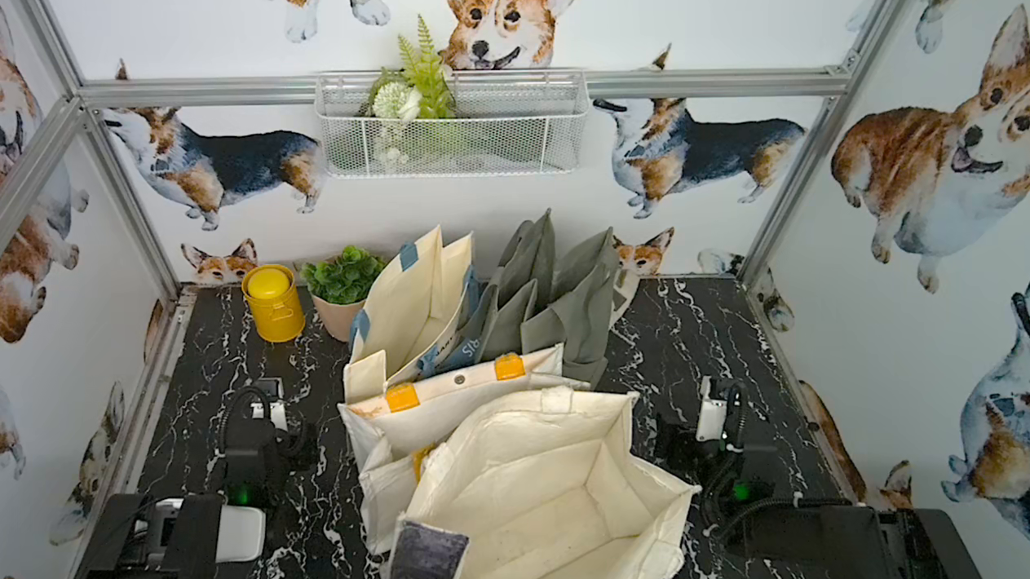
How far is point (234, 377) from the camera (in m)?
1.10
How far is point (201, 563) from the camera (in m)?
0.49
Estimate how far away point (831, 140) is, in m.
1.01
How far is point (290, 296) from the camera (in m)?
1.09
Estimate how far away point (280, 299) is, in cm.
108.2
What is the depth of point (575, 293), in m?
0.83
